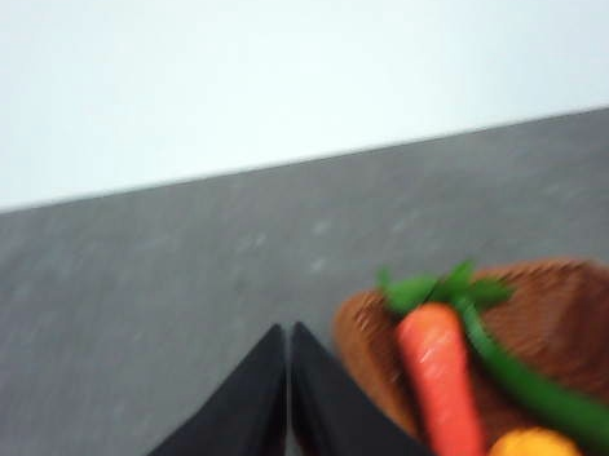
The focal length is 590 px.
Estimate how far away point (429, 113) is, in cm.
82.7
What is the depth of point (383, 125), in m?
0.821
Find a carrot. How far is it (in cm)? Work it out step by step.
Position in the image: (429, 336)
Edges: (421, 409), (472, 396)
Apparent size = sqrt((472 - 421)^2 + (409 - 396)^2) = 53 px
True size: about 3.0 cm
Distance from the camera = focal length * true size / apparent size = 590 * 3.0 / 53 = 33.4 cm
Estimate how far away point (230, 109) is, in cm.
76.9
